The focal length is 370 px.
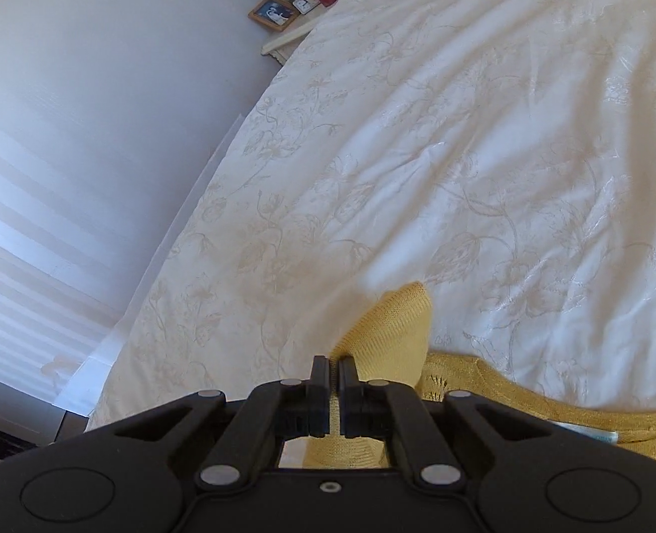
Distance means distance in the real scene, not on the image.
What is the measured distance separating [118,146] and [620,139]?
1349 millimetres

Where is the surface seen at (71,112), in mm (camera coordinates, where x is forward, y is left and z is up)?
(954, 850, 524)

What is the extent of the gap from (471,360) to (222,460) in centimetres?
25.8

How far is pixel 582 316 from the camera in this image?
238 millimetres

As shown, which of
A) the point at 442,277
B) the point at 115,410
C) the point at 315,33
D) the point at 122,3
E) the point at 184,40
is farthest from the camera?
the point at 184,40

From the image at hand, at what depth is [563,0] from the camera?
38.0cm

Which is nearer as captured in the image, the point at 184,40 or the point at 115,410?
the point at 115,410

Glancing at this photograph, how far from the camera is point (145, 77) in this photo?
1.12 m

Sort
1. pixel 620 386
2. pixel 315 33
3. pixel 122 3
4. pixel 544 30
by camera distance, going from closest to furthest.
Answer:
pixel 620 386, pixel 544 30, pixel 315 33, pixel 122 3

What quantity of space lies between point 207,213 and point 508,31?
600mm

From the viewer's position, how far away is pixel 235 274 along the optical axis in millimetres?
546

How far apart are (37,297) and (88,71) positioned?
2.630 feet

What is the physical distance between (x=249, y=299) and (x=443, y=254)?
10.90 inches

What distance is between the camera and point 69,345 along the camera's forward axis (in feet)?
4.04

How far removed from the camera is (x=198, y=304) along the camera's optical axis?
0.56 m

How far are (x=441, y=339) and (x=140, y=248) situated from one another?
1.23 m

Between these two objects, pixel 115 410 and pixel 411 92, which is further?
pixel 115 410

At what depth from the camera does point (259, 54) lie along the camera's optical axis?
1.46m

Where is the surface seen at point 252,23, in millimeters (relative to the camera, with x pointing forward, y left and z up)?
(1402, 342, 1092)

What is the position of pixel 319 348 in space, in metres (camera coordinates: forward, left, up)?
(0.390, 0.009, -0.086)

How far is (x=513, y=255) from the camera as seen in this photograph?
0.30 metres

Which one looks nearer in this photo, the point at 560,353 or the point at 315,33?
the point at 560,353

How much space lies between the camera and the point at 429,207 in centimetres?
38.1
